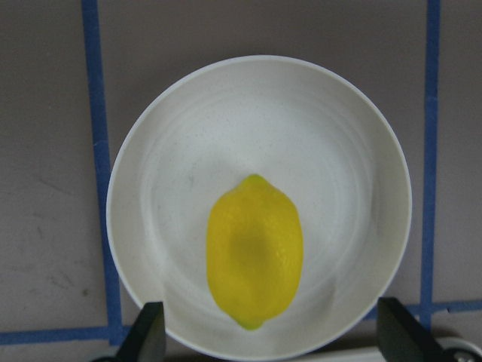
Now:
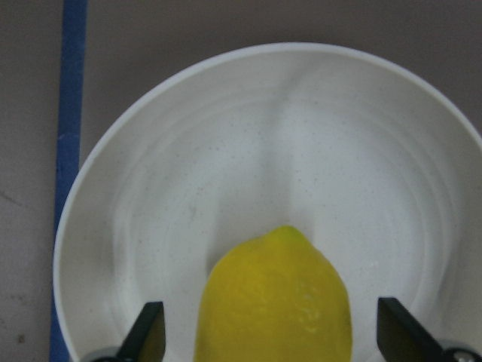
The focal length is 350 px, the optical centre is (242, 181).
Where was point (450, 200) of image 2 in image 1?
[364, 144]
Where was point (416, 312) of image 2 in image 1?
[358, 229]
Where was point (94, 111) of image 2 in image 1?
[115, 123]
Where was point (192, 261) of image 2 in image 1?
[197, 215]
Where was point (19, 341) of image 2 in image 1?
[85, 294]
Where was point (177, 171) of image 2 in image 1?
[177, 154]
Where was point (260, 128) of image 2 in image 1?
[227, 117]
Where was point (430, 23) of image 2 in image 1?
[329, 29]
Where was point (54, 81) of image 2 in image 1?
[86, 107]
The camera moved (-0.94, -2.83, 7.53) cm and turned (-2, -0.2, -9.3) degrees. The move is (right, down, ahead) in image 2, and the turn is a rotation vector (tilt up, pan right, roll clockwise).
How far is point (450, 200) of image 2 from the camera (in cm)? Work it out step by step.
In image 1: (364, 144)
Lens distortion: small
Corrected for the turn = (364, 144) rotated by (2, 0.2, 9.3) degrees = (371, 152)
Shift in x = 371 - 450 = -79 px
Pixels from centre = 371 - 242 = 129 px
Depth = (focal length * move right - pixels from centre * move ahead) / shift = (350 * (-0.94) - 129 * 7.53) / (-79) = (-329 - 971.37) / (-79) = -1300.37 / (-79) = 16.5 cm
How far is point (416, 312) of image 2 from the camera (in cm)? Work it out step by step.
In image 1: (358, 229)
Lens distortion: small
Corrected for the turn = (358, 229) rotated by (2, 0.2, 9.3) degrees = (350, 235)
Shift in y = 235 - 312 = -77 px
Pixels from centre = 235 - 181 = 54 px
Depth = (focal length * move down - pixels from centre * move ahead) / shift = (350 * (-2.83) - 54 * 7.53) / (-77) = (-990.5 - 406.62) / (-77) = -1397.12 / (-77) = 18.1 cm
